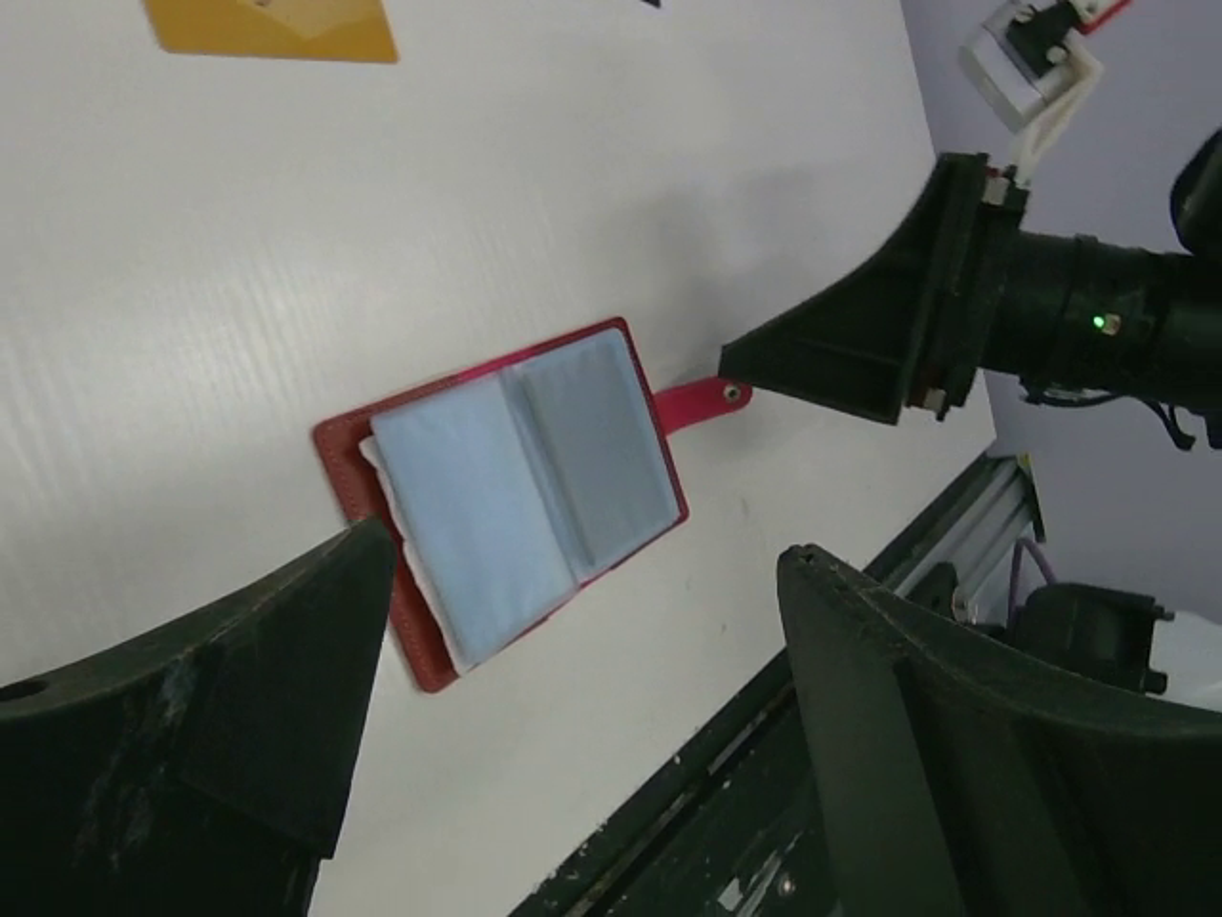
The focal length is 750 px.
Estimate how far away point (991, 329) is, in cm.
28.7
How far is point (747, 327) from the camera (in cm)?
42.7
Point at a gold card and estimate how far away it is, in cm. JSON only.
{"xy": [354, 33], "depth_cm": 27.1}
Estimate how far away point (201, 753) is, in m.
0.082
